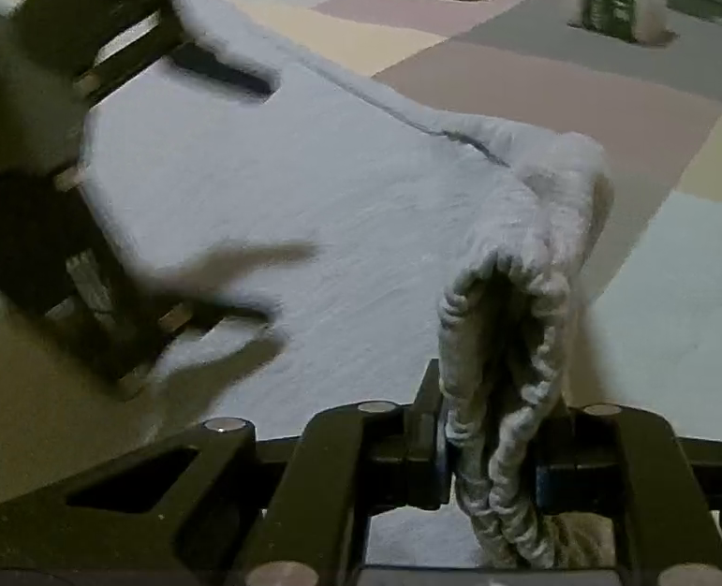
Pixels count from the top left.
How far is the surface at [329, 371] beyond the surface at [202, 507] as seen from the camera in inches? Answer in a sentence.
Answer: Taking the surface at [202, 507] as the reference, the surface at [329, 371] is farther away by 8.5 inches.
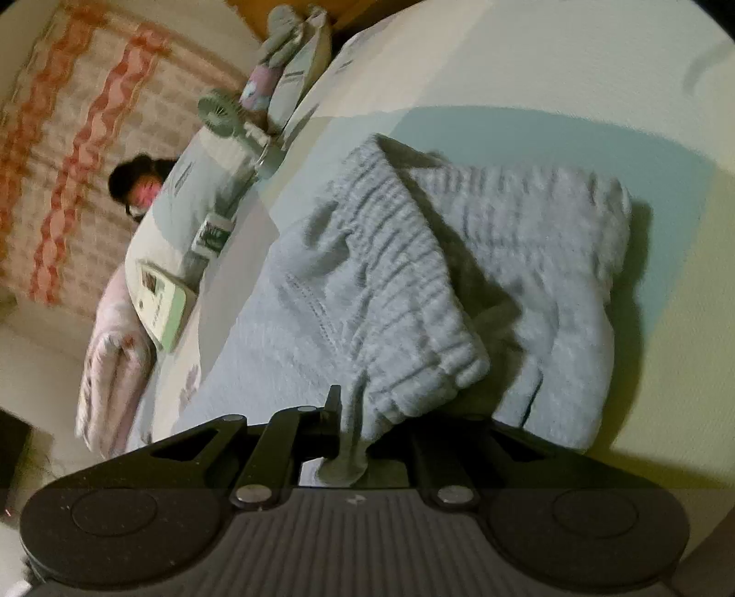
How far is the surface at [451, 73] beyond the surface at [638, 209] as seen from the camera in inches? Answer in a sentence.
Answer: Taking the surface at [638, 209] as the reference, the surface at [451, 73] is farther away by 5.2 inches.
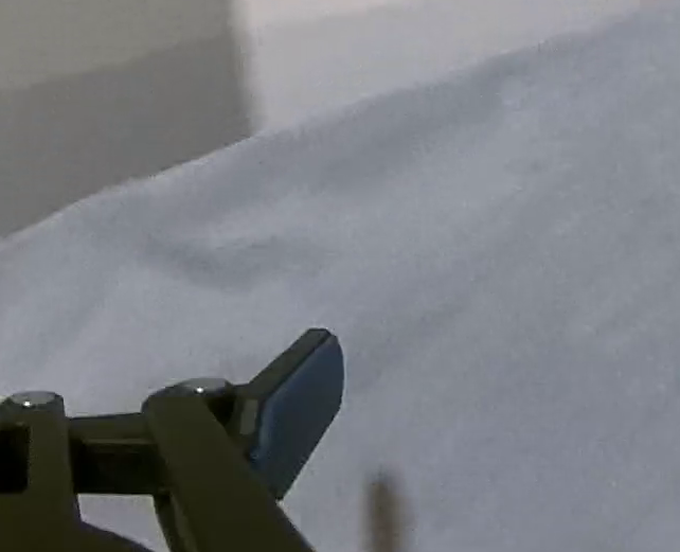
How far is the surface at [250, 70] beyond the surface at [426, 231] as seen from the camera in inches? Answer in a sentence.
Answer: Taking the surface at [426, 231] as the reference, the surface at [250, 70] is farther away by 3.3 inches.
